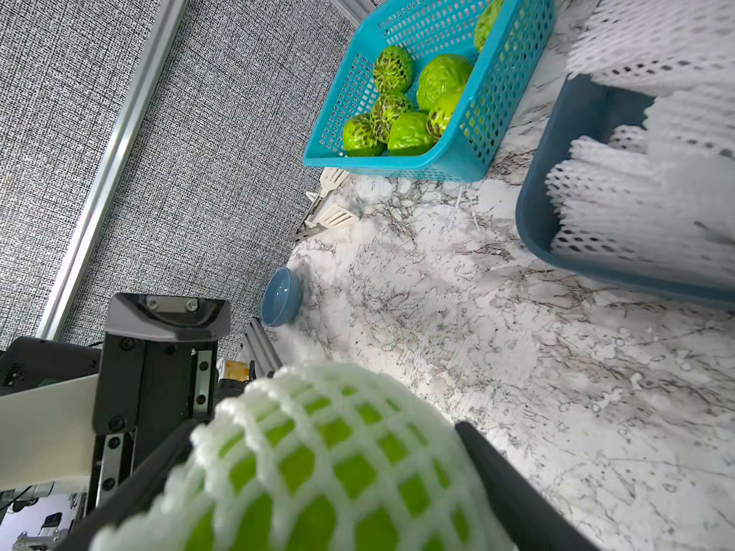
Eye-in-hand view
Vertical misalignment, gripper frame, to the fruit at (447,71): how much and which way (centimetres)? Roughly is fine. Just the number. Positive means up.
+12
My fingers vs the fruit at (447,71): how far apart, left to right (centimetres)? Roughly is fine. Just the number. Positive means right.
+14
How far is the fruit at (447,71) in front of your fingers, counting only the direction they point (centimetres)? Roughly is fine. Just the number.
39
